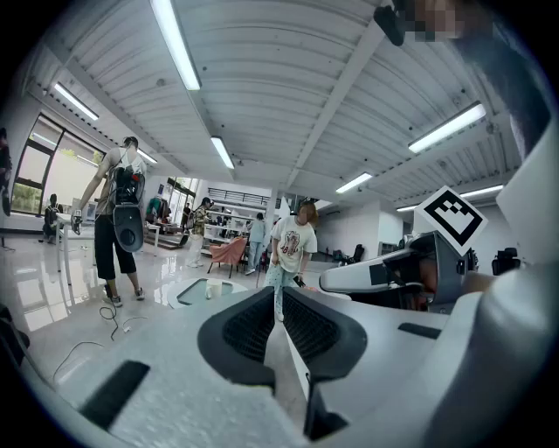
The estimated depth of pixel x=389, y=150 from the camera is 1.85 m.
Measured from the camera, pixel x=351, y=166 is 2.76 m away.
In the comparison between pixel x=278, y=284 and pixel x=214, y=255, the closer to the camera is pixel x=278, y=284.
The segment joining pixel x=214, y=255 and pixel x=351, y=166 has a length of 3.66 m.
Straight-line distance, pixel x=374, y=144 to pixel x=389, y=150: 0.35 m.
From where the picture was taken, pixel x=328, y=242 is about 6.21 m away.
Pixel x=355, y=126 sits 1.63 m from the camera.
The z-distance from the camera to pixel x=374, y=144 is 1.88 m.
